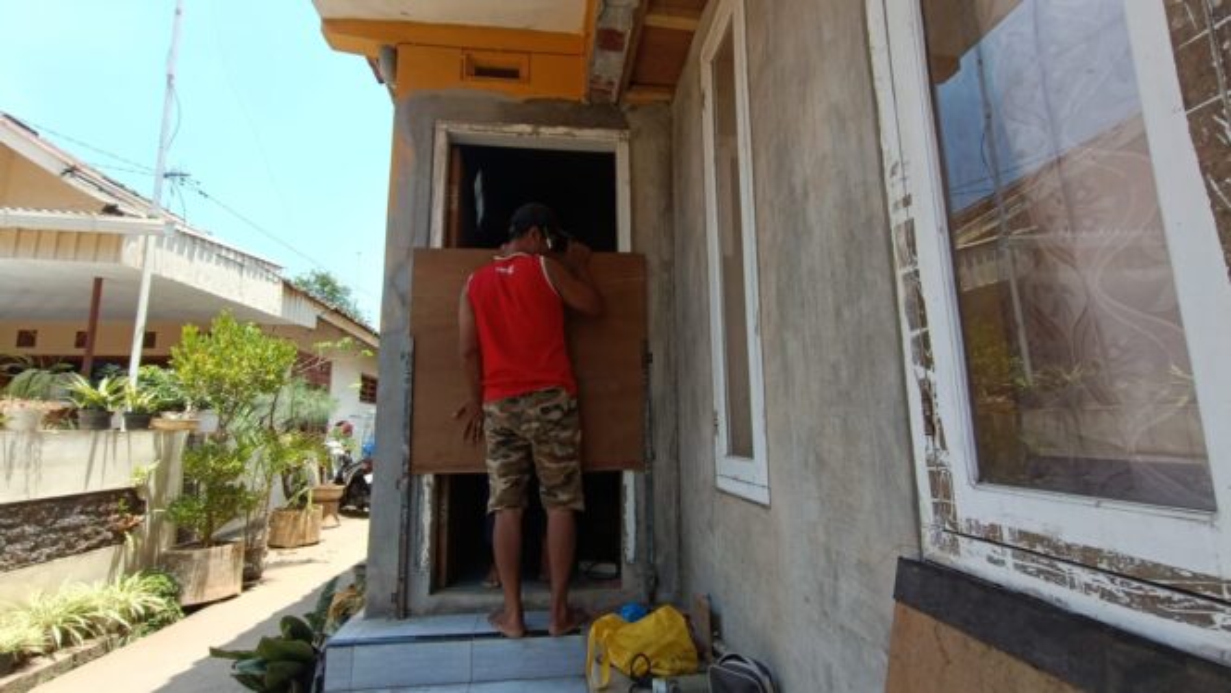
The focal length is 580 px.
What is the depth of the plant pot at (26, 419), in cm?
426.6
